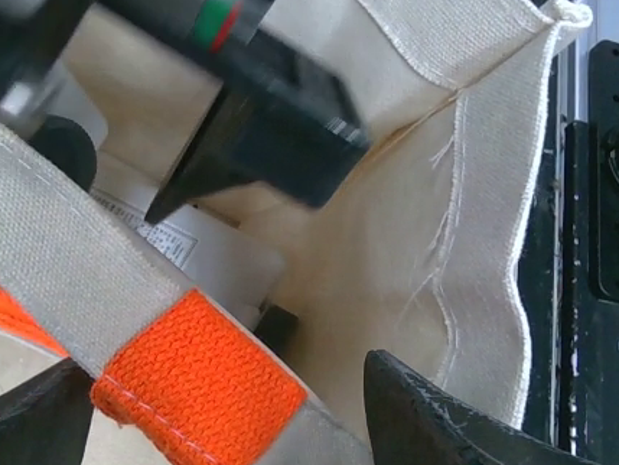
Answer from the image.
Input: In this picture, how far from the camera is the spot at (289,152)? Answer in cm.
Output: 10.2 cm
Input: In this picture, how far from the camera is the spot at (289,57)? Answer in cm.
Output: 12.1 cm
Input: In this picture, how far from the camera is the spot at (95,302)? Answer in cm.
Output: 11.1 cm
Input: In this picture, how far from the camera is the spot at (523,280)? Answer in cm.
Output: 37.9 cm
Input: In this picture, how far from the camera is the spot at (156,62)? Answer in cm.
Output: 25.7 cm
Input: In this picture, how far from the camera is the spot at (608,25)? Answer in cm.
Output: 46.5 cm
